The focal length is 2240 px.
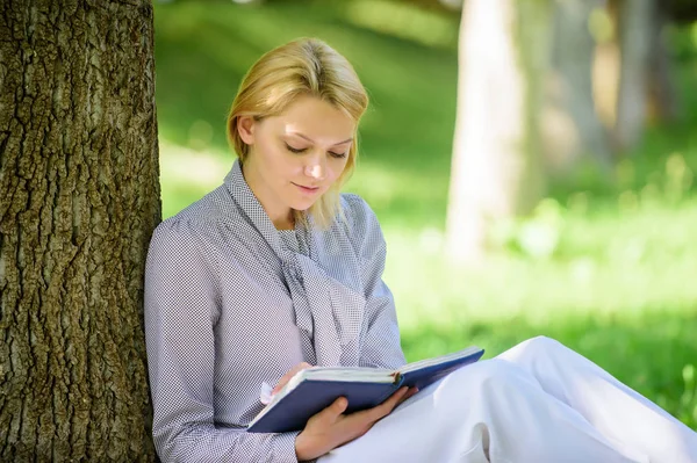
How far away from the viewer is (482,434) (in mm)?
5379

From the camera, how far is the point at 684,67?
44594mm

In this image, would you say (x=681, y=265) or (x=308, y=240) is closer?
(x=308, y=240)

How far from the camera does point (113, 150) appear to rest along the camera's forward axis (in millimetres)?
5895

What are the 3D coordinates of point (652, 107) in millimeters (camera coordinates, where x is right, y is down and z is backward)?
(4362, -1785, -32219)

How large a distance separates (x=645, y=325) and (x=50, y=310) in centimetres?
657

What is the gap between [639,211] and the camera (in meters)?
18.0

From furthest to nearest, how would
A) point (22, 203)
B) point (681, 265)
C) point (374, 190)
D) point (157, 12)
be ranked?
point (157, 12) > point (374, 190) > point (681, 265) > point (22, 203)

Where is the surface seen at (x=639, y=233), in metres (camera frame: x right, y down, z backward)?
(2.08, 0.02, -16.02)

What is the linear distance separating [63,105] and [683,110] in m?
28.3

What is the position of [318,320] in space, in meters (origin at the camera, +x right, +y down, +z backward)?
(-0.08, 0.25, -6.18)

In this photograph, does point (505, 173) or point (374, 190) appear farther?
point (374, 190)

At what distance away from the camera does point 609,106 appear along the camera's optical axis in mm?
26531

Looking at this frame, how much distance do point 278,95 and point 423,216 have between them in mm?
13029

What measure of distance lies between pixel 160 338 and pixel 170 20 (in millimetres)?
24140

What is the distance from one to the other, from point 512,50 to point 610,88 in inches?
442

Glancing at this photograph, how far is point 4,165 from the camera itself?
5.54 metres

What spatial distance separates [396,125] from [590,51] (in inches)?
275

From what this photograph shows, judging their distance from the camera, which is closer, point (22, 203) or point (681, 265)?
point (22, 203)

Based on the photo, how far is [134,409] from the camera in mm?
6055

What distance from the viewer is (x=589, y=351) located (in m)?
10.9

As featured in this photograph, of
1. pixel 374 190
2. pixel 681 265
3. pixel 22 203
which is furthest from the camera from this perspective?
pixel 374 190

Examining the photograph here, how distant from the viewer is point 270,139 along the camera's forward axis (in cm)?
618
